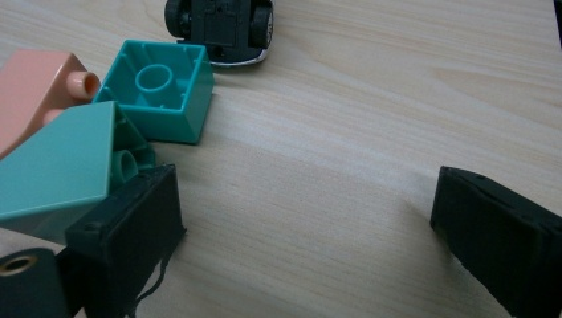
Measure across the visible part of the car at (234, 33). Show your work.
Actual size ~ 4.4 cm
Endpoints: (170, 33), (272, 33)
Size in pixels = 272 - 170 = 102 px
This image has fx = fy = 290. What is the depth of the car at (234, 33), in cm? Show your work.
Depth = focal length * actual size / size in pixels = 290 * 4.4 / 102 = 12.5 cm
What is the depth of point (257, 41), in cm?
11.8
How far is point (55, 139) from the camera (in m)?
0.079
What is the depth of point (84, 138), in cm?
7.9
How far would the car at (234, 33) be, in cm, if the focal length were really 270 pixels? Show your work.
Depth = focal length * actual size / size in pixels = 270 * 4.4 / 102 = 11.6 cm
